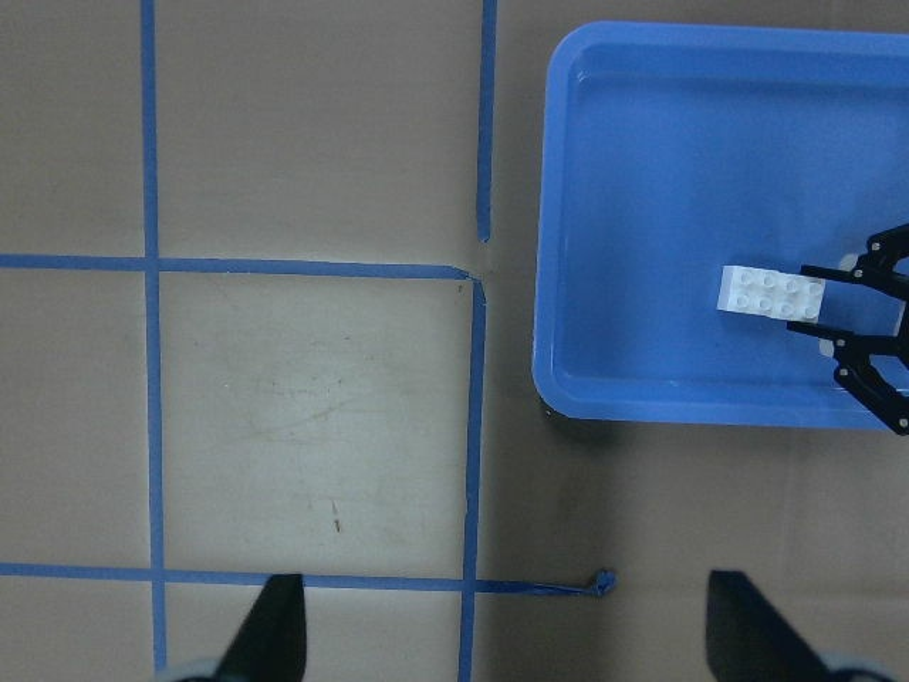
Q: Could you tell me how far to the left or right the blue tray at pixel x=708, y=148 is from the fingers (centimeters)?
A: right: 17
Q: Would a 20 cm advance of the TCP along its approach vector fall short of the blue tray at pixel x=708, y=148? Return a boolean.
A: True
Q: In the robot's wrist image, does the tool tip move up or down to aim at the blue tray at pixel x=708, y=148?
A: up
